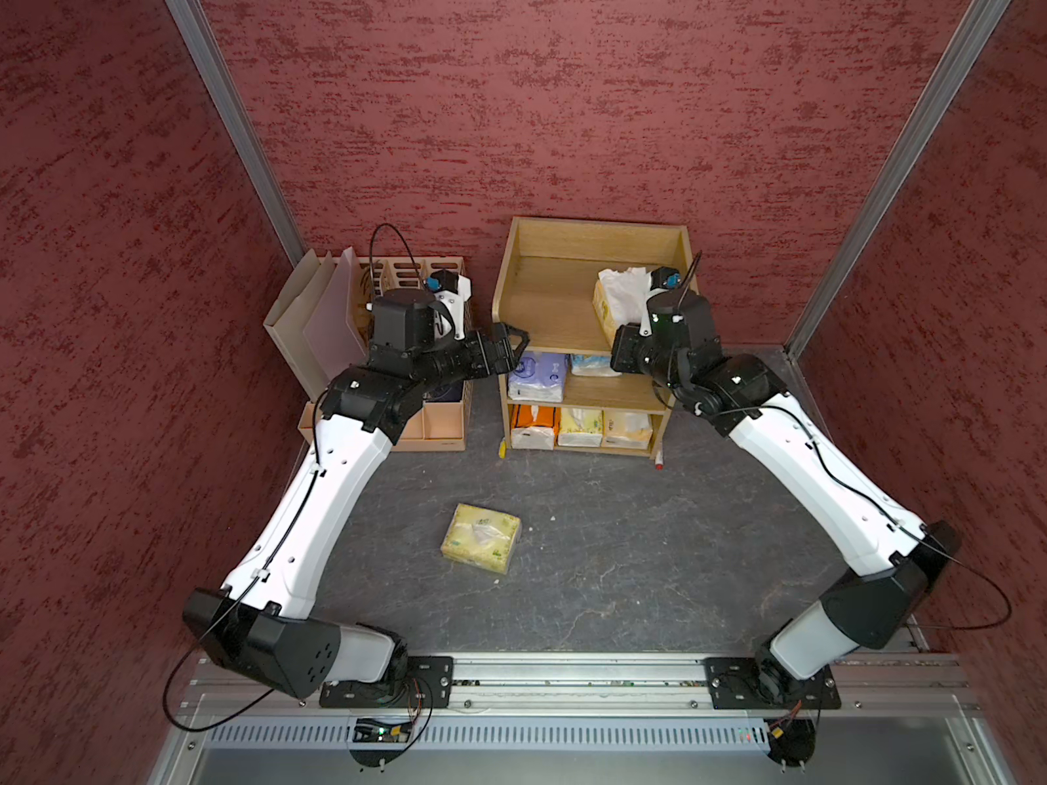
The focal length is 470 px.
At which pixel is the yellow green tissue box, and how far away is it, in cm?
(471, 532), 85.6 cm
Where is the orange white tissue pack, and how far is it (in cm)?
(537, 427), 96.9 cm
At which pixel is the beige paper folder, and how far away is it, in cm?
(306, 292), 89.3 cm
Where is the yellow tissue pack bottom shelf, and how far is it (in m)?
(579, 427), 0.980 m
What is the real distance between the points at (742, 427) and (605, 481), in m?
0.53
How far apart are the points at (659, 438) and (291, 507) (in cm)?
70.5
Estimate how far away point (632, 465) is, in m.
1.02
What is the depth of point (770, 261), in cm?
107.6
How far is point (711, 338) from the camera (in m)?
0.53
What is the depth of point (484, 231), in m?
1.02
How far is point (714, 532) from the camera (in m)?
0.92
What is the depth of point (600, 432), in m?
0.99
